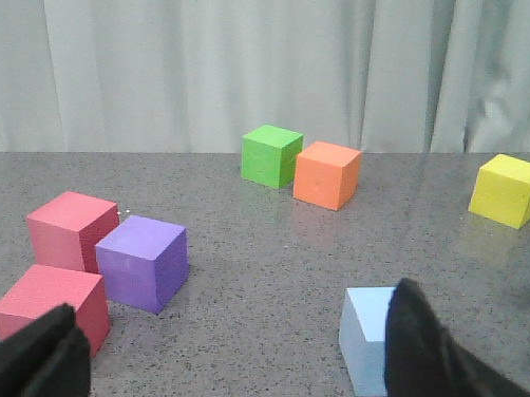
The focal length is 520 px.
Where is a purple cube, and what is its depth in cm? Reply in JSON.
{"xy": [144, 266], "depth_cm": 44.5}
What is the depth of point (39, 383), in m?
0.085
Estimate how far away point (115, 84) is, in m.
0.723
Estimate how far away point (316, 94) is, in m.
0.746
